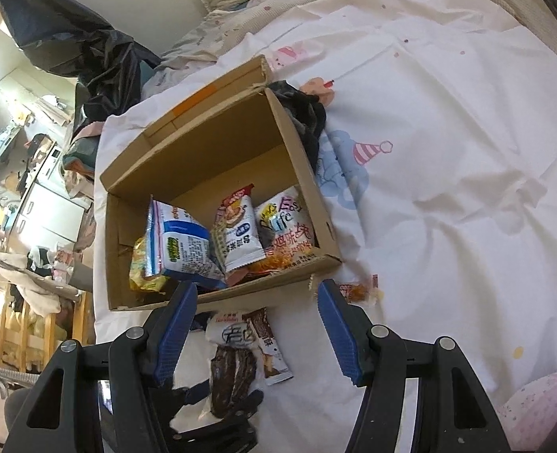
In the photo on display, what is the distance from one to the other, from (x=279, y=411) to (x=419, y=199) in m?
0.258

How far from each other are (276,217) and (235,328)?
136mm

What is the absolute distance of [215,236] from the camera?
0.924 feet

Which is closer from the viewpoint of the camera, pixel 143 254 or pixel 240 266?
pixel 240 266

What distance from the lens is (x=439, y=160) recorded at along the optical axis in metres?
0.215

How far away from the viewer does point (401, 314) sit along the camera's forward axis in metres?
0.189

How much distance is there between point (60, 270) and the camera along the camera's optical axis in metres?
1.510

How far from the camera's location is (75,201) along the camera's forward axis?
2.101 metres

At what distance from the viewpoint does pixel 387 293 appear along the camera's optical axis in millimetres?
203

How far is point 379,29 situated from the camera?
35.1 centimetres

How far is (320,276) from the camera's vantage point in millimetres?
245

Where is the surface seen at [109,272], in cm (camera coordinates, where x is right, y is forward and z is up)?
(-22.6, 26.7, -6.3)

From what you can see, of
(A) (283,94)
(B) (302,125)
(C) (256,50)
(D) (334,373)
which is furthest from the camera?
(C) (256,50)

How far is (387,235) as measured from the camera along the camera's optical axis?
229 mm

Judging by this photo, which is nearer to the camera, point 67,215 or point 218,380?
point 218,380

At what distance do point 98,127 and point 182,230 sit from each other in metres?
0.592

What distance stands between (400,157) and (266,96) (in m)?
0.161

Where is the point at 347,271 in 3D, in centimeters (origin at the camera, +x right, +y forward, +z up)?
(6.9, 23.4, -4.5)

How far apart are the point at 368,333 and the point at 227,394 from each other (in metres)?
0.204

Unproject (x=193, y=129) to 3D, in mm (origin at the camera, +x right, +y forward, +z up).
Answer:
(-95, 250, 110)

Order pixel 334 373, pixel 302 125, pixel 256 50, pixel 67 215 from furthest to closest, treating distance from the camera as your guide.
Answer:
pixel 67 215 → pixel 256 50 → pixel 302 125 → pixel 334 373

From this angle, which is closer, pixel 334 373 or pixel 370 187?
pixel 334 373

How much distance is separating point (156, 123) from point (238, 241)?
1.109 ft
